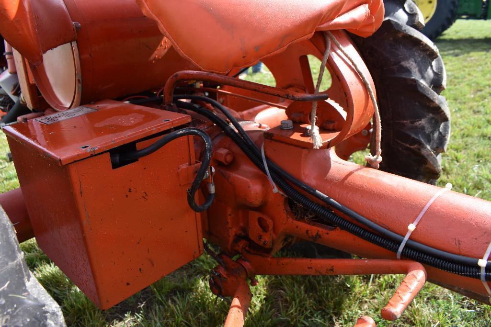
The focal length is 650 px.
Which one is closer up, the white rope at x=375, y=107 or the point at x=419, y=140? white rope at x=375, y=107
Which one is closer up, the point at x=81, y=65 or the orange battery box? orange battery box
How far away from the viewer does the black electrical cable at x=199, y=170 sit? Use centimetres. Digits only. 120
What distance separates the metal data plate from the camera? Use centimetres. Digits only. 130
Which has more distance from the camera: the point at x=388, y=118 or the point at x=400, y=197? point at x=388, y=118
